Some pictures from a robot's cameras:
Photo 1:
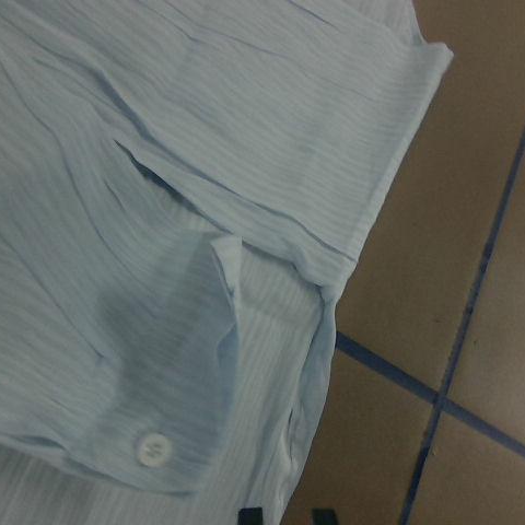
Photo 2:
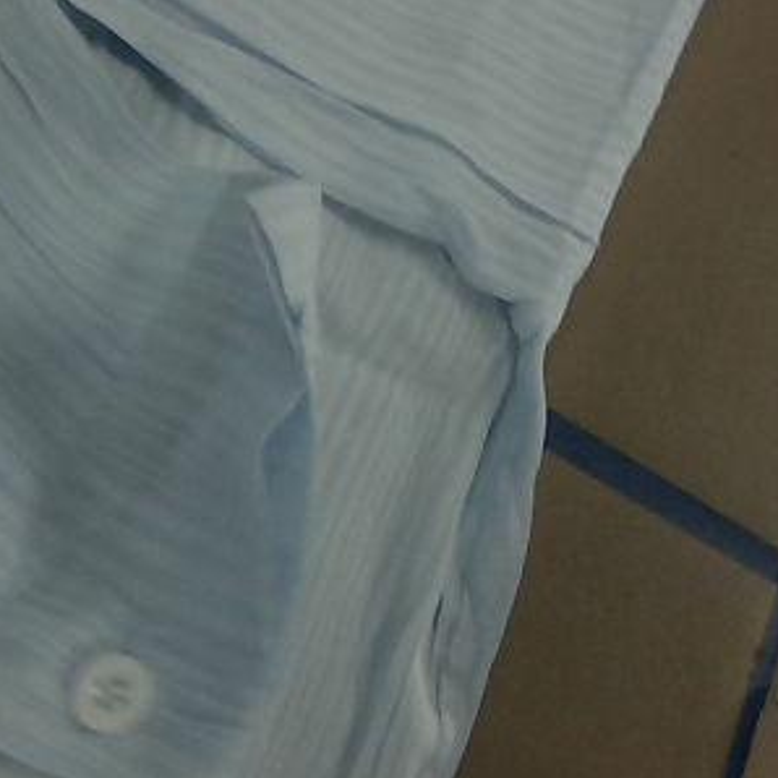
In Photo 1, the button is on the left.
